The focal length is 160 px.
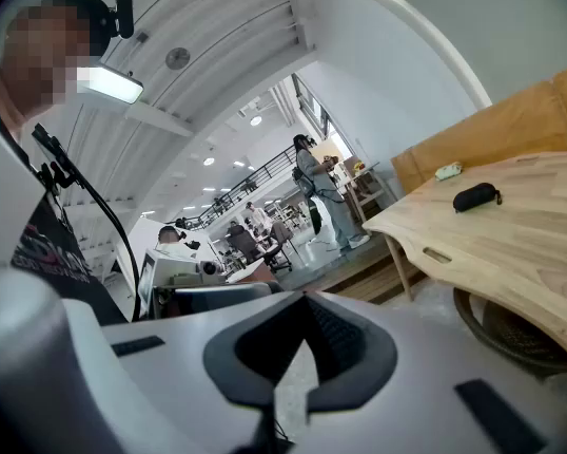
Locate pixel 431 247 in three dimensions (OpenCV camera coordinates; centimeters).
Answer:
(42.8, 7.0, 35.2)

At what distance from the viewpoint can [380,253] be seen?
54.86 inches

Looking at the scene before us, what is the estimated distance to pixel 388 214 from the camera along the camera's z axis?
79.9 centimetres

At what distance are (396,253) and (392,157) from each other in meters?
1.05

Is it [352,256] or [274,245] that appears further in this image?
[274,245]

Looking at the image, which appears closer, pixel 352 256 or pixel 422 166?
pixel 422 166

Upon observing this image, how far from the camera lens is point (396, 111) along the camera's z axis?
910 mm

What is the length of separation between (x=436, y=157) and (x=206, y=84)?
2.29m

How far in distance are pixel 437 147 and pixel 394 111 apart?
51.0cm

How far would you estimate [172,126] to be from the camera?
140.6 centimetres

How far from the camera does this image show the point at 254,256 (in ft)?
7.66

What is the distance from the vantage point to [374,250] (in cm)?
150.5

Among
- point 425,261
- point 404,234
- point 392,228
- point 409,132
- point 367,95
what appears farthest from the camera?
point 367,95

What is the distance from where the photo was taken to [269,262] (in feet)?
7.93

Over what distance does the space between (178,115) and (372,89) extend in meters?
2.09

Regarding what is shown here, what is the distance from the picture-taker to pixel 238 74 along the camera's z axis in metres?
1.38

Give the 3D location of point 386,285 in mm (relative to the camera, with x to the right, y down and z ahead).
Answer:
(833, 503, 1130)

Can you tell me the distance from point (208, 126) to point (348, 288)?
7.770 ft

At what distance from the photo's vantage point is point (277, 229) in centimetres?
271.7

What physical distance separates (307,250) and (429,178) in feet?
7.27

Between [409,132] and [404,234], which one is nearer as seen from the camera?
[404,234]

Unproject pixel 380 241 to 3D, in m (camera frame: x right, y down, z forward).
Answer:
(1.069, 0.173, 1.570)

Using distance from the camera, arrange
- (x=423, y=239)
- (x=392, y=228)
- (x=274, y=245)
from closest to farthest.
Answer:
(x=423, y=239), (x=392, y=228), (x=274, y=245)
